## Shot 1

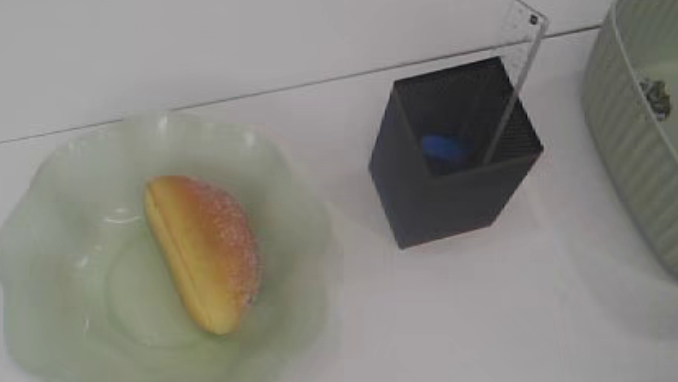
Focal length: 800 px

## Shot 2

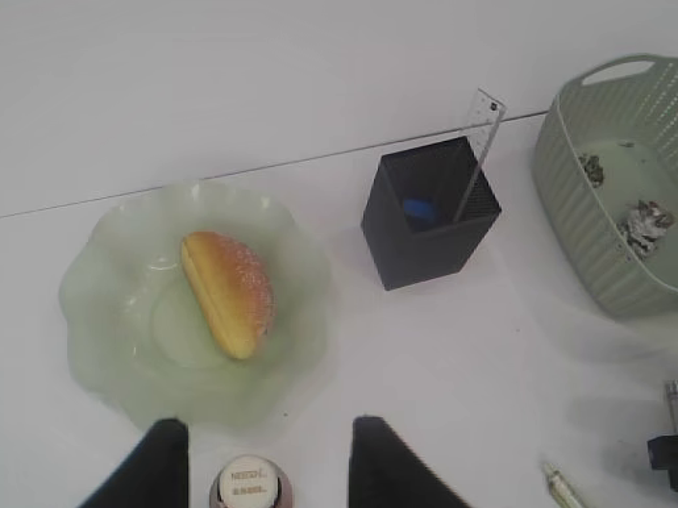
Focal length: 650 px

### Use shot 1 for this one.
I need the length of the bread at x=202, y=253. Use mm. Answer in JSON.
{"value_mm": 105}

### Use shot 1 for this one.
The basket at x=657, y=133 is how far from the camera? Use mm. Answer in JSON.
{"value_mm": 506}

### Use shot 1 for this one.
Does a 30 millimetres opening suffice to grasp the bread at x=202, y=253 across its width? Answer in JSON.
{"value": false}

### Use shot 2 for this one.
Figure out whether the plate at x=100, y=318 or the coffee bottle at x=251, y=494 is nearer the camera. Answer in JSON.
{"value": "coffee bottle"}

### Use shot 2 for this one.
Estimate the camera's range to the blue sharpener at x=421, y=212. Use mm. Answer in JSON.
{"value_mm": 552}

